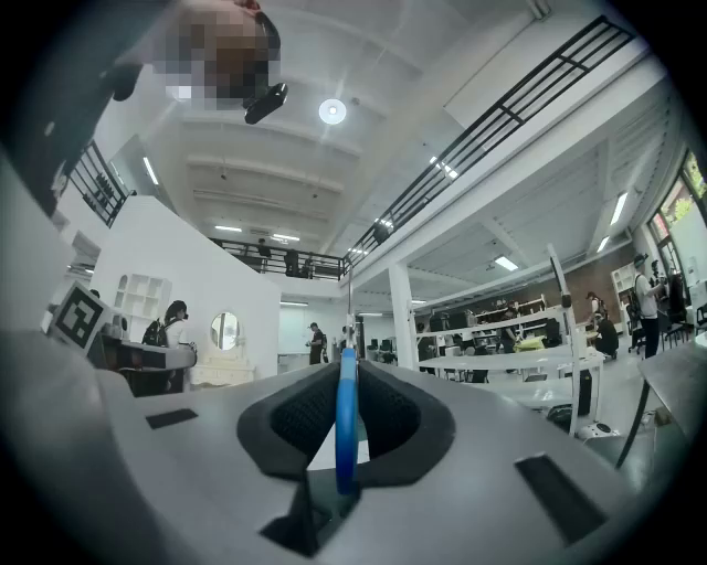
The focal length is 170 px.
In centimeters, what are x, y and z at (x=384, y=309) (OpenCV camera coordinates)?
(159.7, 146.4, 731.5)

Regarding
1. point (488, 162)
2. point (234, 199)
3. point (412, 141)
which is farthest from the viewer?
point (234, 199)

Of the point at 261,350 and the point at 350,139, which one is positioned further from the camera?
the point at 350,139

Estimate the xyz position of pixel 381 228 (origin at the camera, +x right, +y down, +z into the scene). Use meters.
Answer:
(0.764, -1.145, 3.827)

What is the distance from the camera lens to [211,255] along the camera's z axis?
7.929 feet

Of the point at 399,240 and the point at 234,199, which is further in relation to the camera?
the point at 234,199

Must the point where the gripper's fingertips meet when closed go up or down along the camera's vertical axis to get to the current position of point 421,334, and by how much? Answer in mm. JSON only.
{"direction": "down", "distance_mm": 795}

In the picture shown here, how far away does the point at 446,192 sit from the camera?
1.803 metres

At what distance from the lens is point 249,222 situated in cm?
675.1

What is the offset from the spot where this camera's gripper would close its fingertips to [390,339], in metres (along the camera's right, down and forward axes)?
(1.804, 2.681, 6.817)

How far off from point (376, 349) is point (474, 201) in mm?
6697

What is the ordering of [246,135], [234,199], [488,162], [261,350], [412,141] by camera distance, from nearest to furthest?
[488,162] → [261,350] → [412,141] → [246,135] → [234,199]

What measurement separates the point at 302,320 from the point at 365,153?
18.848 feet

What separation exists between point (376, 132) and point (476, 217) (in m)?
4.174

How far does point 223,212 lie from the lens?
596.6 centimetres

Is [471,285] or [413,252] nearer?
[413,252]

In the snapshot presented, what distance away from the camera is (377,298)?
5.932 meters

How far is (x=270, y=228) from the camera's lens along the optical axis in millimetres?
7298

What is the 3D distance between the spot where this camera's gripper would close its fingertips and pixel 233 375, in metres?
2.524

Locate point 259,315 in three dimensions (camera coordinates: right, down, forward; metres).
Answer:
(-1.493, 0.629, 2.520)

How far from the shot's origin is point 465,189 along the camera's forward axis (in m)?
1.579

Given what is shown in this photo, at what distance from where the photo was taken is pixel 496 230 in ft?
6.341

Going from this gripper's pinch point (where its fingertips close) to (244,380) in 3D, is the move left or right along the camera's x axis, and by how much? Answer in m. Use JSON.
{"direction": "left", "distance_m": 1.365}

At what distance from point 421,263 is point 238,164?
612.2 cm

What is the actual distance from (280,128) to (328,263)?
14.197 feet

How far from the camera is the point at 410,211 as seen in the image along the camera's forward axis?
3.081 meters

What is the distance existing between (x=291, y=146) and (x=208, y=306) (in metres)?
4.827
